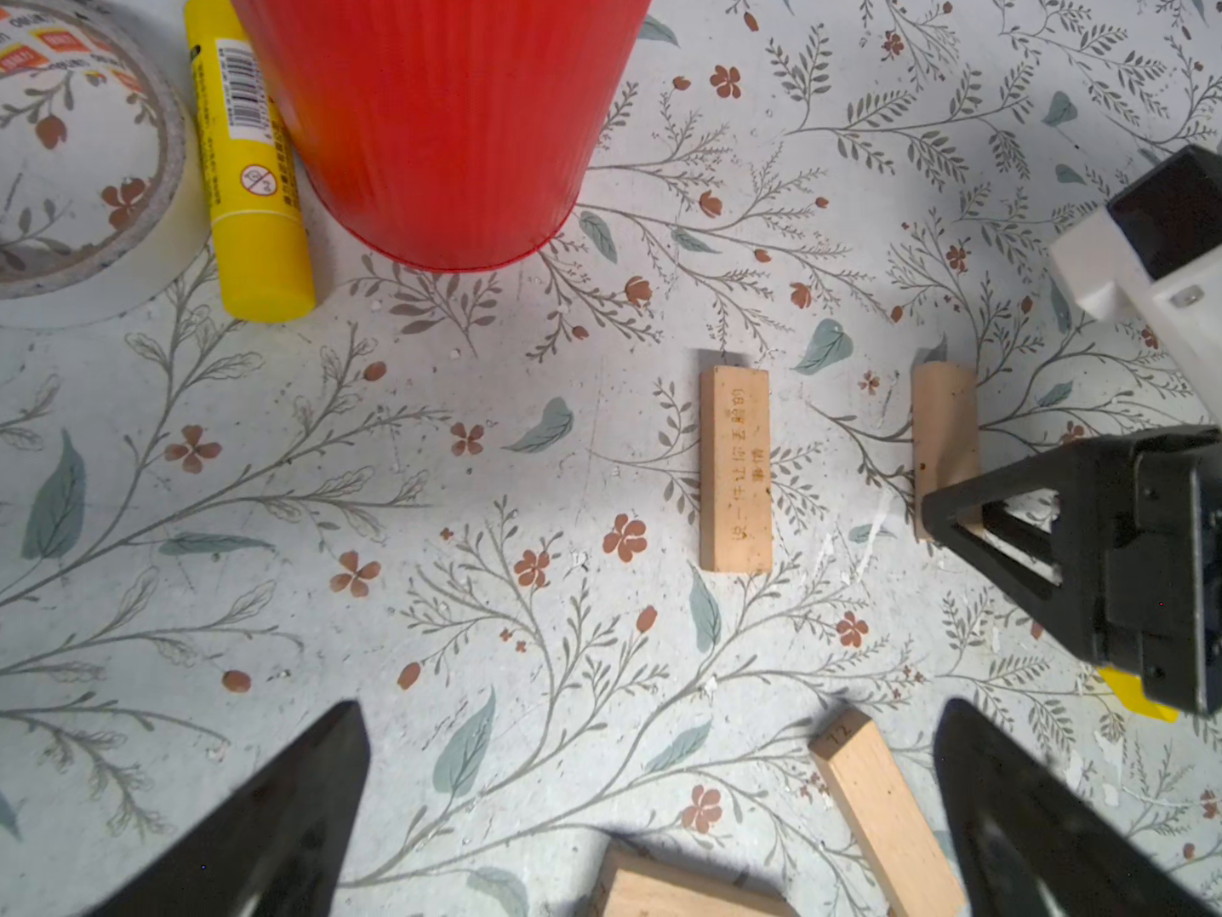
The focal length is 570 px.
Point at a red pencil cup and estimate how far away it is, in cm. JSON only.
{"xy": [442, 20], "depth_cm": 11.3}
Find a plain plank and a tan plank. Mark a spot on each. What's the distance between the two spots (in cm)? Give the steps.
Plain plank: at (941, 382), depth ≈ 26.5 cm
Tan plank: at (862, 776), depth ≈ 21.9 cm
Gap in the image plane ≈ 15.2 cm
Depth gap = 26.5 - 21.9 = 4.6 cm
Straight-line distance = sqrt(gap in the image plane^2 + depth gap^2) = sqrt(15.2^2 + 4.6^2) = 15.9 cm
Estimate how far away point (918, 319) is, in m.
0.28
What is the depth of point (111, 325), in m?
0.18
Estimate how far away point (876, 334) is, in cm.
27.2
